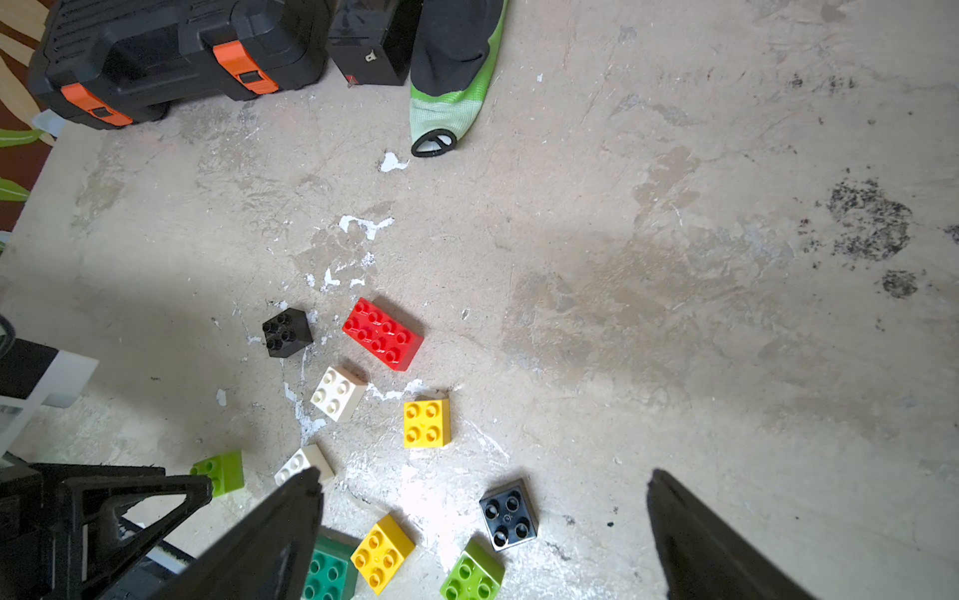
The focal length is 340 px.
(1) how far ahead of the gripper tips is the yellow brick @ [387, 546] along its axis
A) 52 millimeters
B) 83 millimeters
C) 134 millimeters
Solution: B)
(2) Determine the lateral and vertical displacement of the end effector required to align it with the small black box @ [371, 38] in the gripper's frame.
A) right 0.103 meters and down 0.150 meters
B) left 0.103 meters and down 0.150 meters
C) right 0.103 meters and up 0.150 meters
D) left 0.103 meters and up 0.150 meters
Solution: D)
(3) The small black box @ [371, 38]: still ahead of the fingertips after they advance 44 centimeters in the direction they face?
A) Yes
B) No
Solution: B)
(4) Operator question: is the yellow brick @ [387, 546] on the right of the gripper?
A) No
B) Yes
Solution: A)
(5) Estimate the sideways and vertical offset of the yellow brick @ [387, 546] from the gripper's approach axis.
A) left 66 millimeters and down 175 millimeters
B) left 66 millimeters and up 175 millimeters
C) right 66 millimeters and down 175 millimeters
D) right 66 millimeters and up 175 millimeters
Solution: A)
